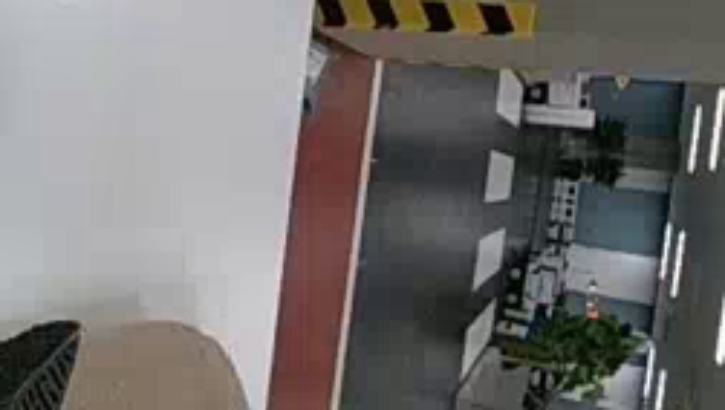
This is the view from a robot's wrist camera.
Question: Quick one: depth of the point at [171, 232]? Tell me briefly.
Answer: That's 0.38 meters.

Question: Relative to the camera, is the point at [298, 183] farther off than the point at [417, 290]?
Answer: no

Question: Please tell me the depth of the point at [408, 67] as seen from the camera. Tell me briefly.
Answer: I'd estimate 3.58 meters.

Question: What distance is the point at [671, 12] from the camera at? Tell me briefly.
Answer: About 1.76 meters from the camera.

